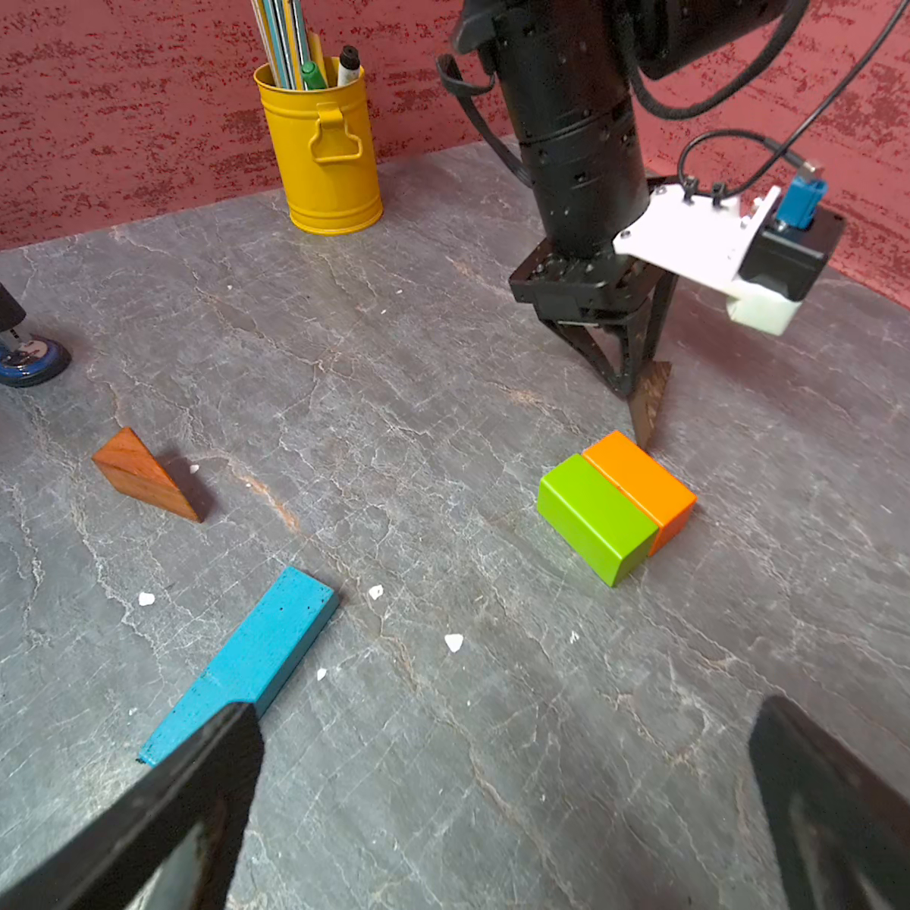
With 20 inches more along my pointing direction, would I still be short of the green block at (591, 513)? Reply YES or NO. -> NO
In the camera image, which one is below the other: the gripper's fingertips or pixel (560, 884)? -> Pixel (560, 884) appears below the gripper's fingertips in the camera image.
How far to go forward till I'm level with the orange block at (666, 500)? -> Roughly 170 millimeters.
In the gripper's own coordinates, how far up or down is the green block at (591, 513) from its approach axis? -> The up/down offset of the green block at (591, 513) from the tool axis, in the end effector's frame, is 61 millimeters down.
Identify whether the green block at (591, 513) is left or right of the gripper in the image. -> My answer: right.
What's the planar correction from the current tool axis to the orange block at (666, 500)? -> You'd move 87 millimeters to the right and 59 millimeters down.
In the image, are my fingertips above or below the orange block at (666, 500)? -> The fingertips appear below the orange block at (666, 500) in the image.
